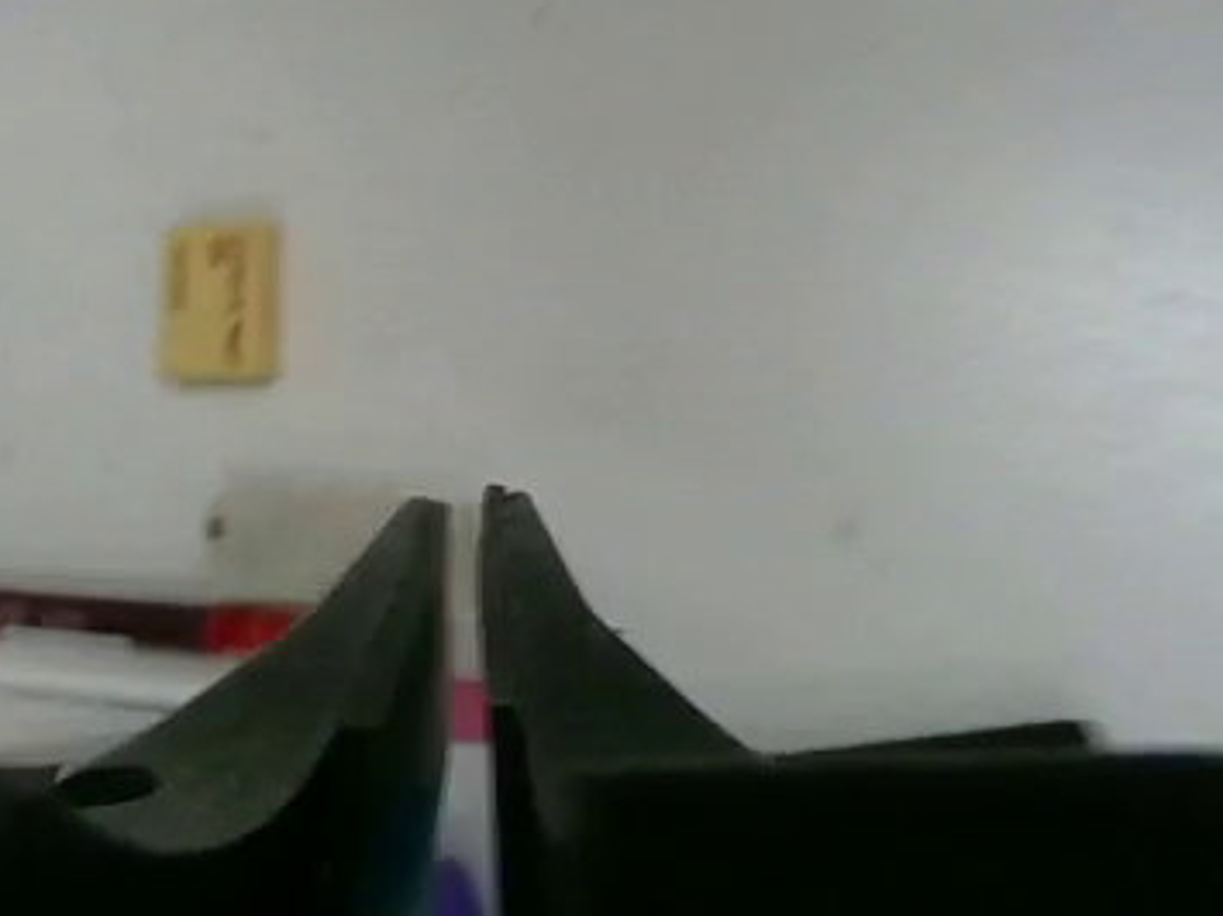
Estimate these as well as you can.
Give me the width of the beige eraser, please. Report lengths in inches. Answer: 1.0
From the camera, how far is the beige eraser? Report lengths in inches. Answer: 10.9
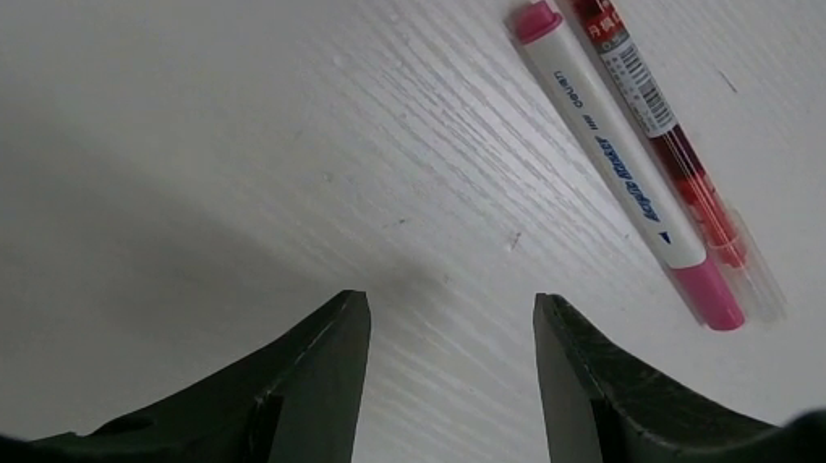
Give me the width of the pen located at 590,112, please. Report lengths in inches. Answer: 0.6
From the camera, how far is the pen located at 590,112? Report lengths in inches. Answer: 6.9
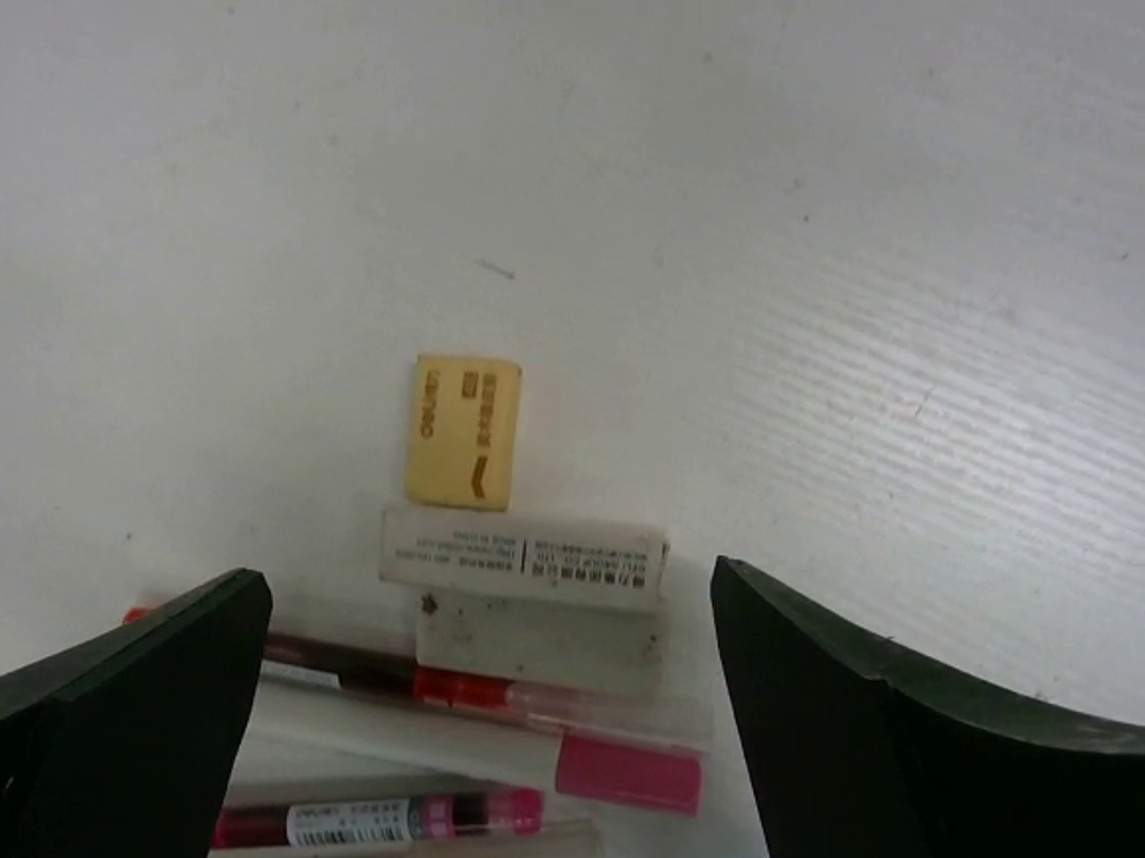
Give me the width of the white labelled eraser located at 602,564, please. Report lengths in inches. Answer: 0.6
From the camera, how far is the white labelled eraser located at 602,564? Report lengths in inches. Answer: 5.7
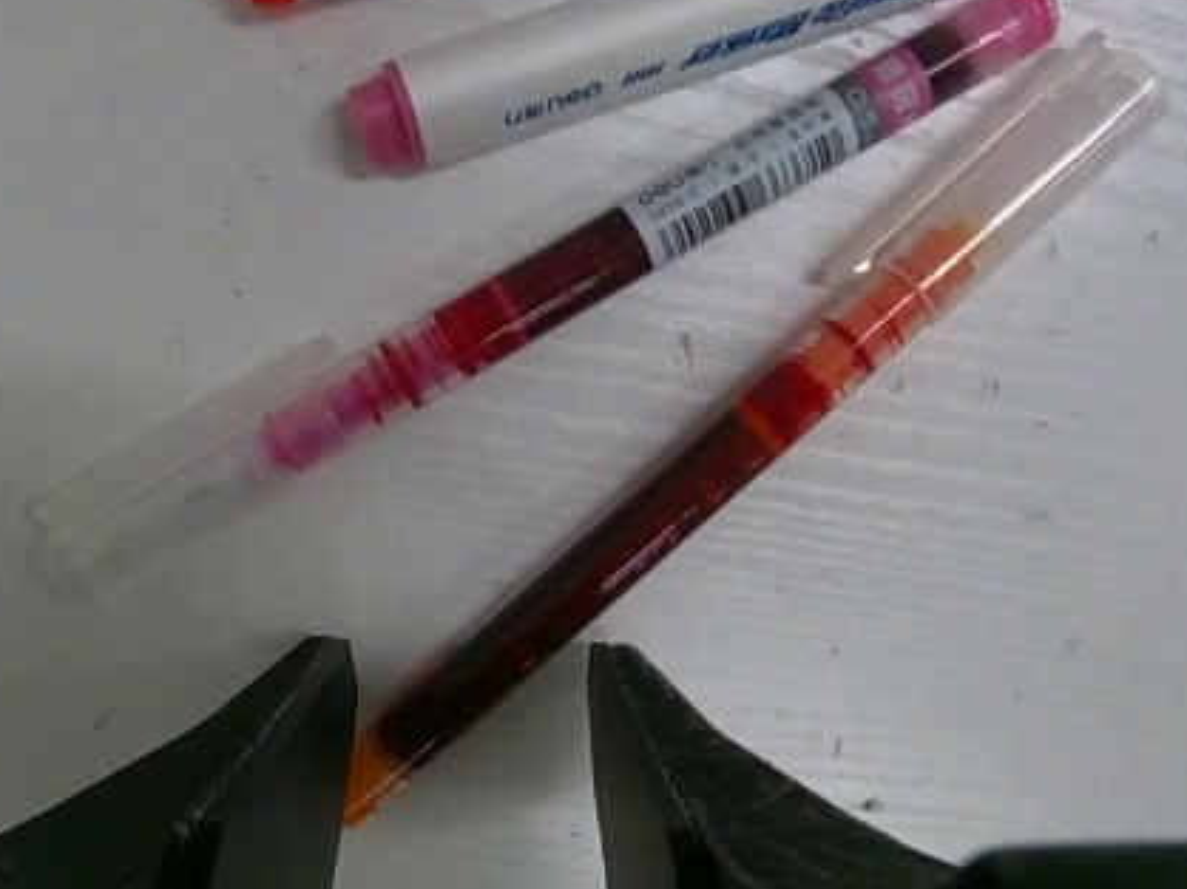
From the camera, how far is the barcode label located at 802,143? Report lengths in inches. Answer: 5.5
